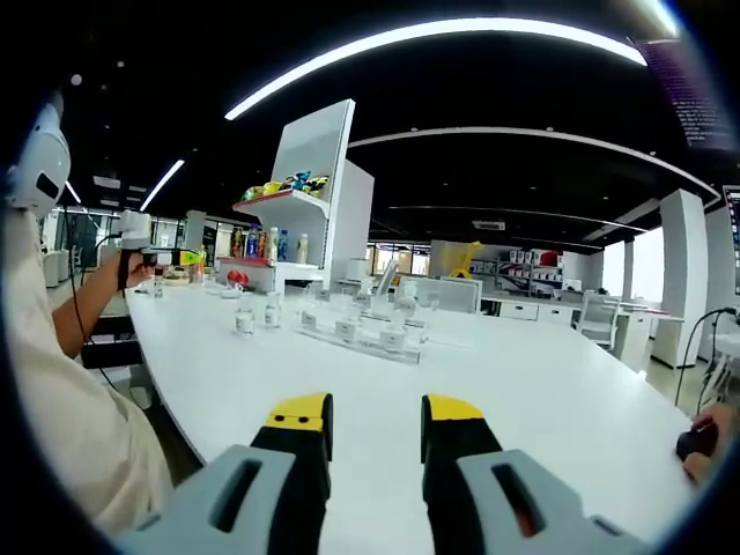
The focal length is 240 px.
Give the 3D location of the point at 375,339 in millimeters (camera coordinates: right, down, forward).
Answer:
(-10, 129, 505)

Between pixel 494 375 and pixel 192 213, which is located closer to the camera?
pixel 494 375

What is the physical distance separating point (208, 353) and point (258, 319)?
29.8 centimetres

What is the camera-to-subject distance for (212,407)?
20.8 cm

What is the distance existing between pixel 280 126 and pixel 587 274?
6.71 m

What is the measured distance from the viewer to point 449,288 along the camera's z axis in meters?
1.32

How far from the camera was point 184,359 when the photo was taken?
29.9cm

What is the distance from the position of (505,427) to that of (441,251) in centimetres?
575.1

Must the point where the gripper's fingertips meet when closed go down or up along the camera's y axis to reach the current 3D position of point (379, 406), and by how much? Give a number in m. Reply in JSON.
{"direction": "down", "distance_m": 0.115}

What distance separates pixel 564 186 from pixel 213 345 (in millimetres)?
4634

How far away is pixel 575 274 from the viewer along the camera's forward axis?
4373 millimetres

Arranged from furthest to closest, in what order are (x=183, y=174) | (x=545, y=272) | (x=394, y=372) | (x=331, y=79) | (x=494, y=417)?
(x=545, y=272)
(x=183, y=174)
(x=331, y=79)
(x=394, y=372)
(x=494, y=417)

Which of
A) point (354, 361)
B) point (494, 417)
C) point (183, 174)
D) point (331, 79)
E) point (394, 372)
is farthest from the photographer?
point (183, 174)

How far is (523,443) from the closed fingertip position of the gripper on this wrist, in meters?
0.21

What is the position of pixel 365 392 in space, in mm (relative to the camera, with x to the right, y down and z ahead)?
(-20, 166, 328)

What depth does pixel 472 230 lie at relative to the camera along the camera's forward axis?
5.62 meters

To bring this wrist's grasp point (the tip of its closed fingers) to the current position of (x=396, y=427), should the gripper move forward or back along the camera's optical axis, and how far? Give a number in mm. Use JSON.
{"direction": "forward", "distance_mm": 119}

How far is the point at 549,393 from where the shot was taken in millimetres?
310

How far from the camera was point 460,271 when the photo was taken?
2.76m

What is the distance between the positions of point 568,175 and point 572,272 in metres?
2.76

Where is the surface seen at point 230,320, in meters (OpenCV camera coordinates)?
(-0.410, 0.118, 0.577)

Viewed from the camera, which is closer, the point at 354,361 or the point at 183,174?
the point at 354,361

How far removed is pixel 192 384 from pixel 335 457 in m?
0.22

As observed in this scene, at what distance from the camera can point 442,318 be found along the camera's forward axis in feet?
3.29

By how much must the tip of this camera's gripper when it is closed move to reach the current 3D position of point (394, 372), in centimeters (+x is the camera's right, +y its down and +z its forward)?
(1.5, 11.3, 28.4)

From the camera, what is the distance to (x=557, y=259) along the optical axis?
4.82 m
